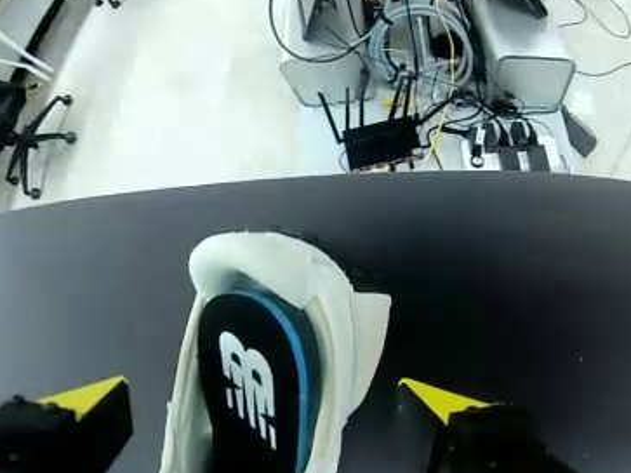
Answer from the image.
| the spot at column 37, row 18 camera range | 233 cm. |
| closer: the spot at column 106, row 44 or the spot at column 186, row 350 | The spot at column 186, row 350. |
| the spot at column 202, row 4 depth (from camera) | 166 cm. |
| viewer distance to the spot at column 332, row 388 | 14 cm. |
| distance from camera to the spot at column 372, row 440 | 20 cm. |
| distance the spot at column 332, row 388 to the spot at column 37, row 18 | 410 cm. |
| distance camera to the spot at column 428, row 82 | 92 cm. |
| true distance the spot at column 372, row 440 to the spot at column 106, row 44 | 259 cm. |
